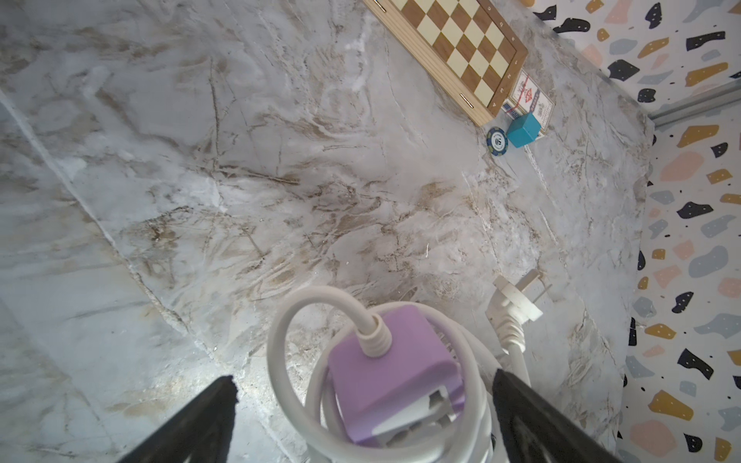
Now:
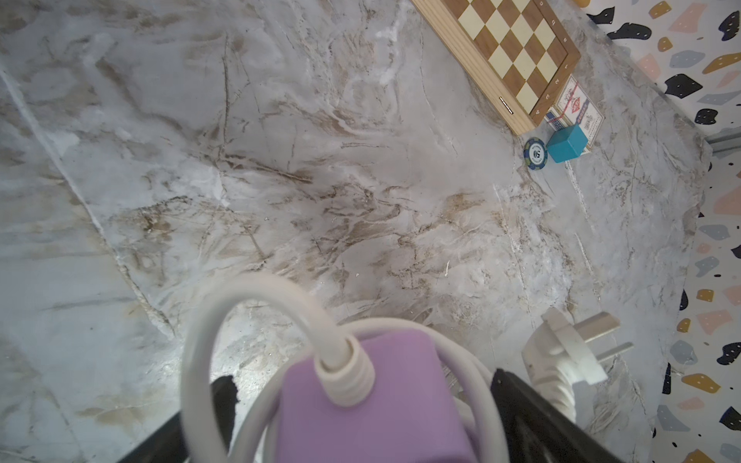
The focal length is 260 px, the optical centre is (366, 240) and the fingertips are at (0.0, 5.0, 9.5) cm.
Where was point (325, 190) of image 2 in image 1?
[312, 190]
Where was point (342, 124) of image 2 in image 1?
[322, 129]
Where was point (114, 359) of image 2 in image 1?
[135, 357]
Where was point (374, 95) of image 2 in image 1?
[348, 101]
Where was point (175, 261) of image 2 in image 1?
[183, 264]
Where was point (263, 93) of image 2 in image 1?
[249, 107]
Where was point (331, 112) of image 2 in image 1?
[311, 119]
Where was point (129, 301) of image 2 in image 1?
[144, 305]
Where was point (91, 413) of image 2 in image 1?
[119, 408]
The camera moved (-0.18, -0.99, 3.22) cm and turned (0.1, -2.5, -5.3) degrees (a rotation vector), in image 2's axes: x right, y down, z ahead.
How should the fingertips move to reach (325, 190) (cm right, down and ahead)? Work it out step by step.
Match in image 1: (312, 190)
Lens distortion: small
Without the rotation = (312, 190) rotated by (-0.1, 2.5, 5.3) degrees = (329, 187)
Parallax in x = 329 − 325 = 4 px, too small to triangulate
Estimated depth ≈ 26.1 cm
Right of the camera ≈ -4.1 cm
Down from the camera ≈ -4.7 cm
From the fingertips = (right, down, depth) − fingertips = (-4.1, -4.7, 26.1) − (0.0, 5.0, 9.5) = (-4.1, -9.7, 16.6) cm
Between the fingers? no
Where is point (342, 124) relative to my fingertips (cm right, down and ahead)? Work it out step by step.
Match in image 1: (322, 129)
Lens distortion: small
Without the rotation = (322, 129) rotated by (-0.1, 2.5, 5.3) degrees = (344, 127)
Parallax in y = 127 − 124 = 3 px, too small to triangulate
Estimated depth ≈ 26.6 cm
Right of the camera ≈ -2.4 cm
Down from the camera ≈ -11.2 cm
From the fingertips = (right, down, depth) − fingertips = (-2.4, -11.2, 26.6) − (0.0, 5.0, 9.5) = (-2.4, -16.2, 17.1) cm
Between the fingers? no
